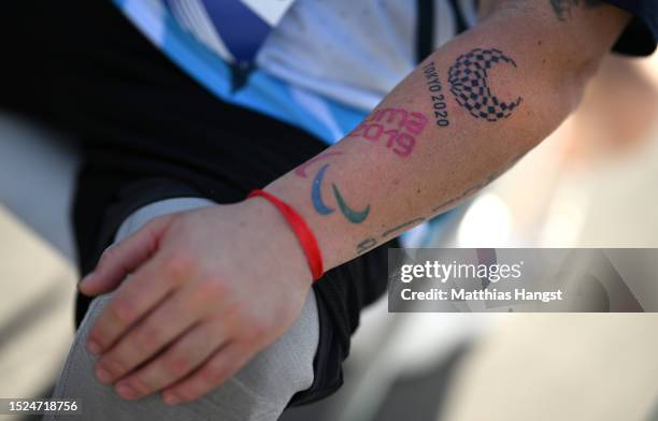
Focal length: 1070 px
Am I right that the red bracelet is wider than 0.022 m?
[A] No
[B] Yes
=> [A] No
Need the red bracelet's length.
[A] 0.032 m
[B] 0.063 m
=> [B] 0.063 m
